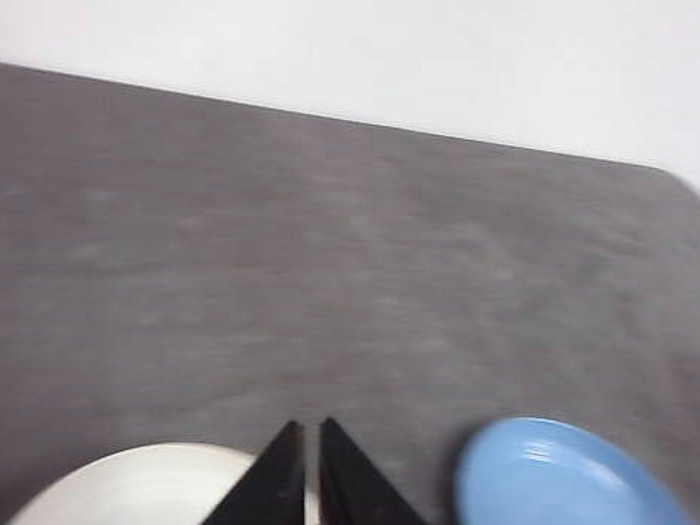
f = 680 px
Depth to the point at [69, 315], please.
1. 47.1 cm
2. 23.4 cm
1
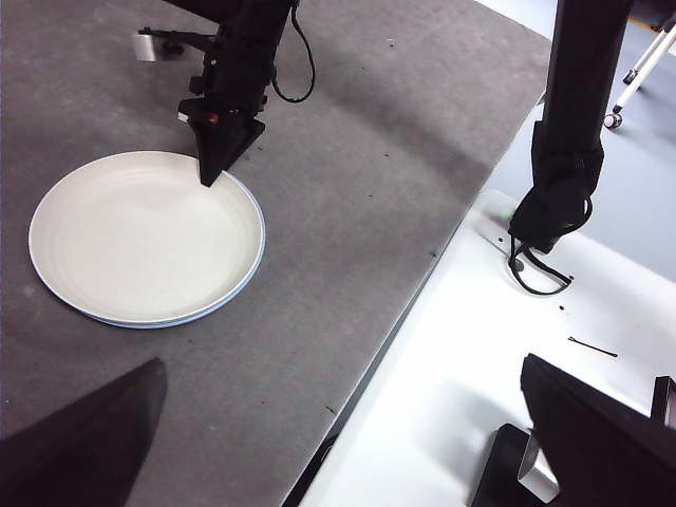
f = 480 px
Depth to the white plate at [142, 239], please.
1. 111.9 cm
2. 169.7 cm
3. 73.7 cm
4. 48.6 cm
4
